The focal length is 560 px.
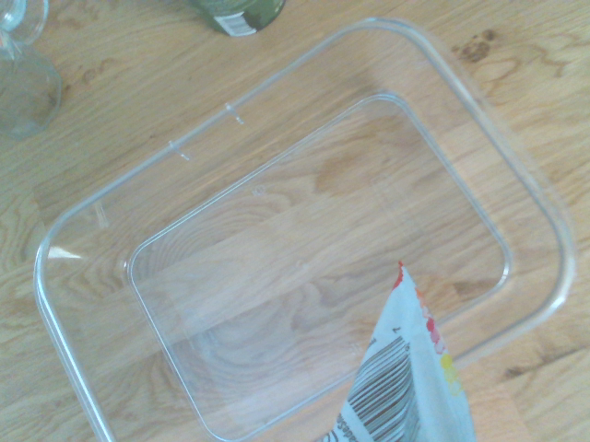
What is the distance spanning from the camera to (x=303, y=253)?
37.2cm

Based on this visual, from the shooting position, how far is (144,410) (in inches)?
14.88

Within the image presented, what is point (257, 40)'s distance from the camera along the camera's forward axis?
397mm

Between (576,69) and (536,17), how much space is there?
4.3 cm

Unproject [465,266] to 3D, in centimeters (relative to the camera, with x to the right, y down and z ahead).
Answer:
(10.5, 3.2, 35.1)

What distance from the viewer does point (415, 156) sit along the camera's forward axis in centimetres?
36.7

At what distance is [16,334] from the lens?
40.5 centimetres

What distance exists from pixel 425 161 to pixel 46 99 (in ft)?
0.89

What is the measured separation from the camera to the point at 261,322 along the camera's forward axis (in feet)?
1.22

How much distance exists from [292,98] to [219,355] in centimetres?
18.3

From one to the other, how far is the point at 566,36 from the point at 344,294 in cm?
21.5

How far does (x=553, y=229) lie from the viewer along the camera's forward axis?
1.121 ft

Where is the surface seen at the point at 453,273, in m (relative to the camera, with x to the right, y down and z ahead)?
(0.098, 0.036, 0.352)

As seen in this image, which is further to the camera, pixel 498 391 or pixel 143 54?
pixel 143 54

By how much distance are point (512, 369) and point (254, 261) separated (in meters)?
0.17

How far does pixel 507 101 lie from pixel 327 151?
118mm

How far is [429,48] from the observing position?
0.37m

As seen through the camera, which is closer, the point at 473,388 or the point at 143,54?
the point at 473,388

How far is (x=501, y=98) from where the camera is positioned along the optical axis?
35.9cm

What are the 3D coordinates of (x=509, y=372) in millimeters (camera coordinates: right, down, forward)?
(127, 94, 338)

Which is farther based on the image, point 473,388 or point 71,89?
point 71,89
